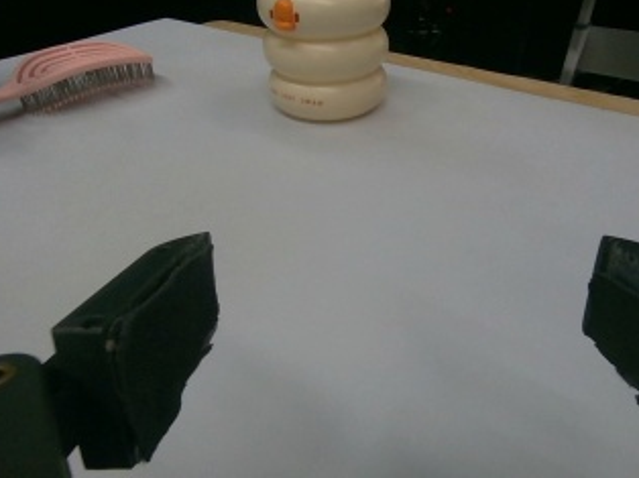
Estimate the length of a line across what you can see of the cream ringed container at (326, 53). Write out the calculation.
Actual size: about 9.4 cm
Opposite edges: (265, 55), (385, 55)
Apparent size = 385 - 265 = 120 px
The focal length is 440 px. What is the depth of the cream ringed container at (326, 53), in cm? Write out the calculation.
Distance from the camera = focal length * actual size / apparent size = 440 * 9.4 / 120 = 34.5 cm
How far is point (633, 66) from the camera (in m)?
1.472
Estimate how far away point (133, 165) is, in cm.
31.2
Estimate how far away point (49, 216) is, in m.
0.266
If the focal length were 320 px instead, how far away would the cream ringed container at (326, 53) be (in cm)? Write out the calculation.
Distance from the camera = focal length * actual size / apparent size = 320 * 9.4 / 120 = 25.1 cm
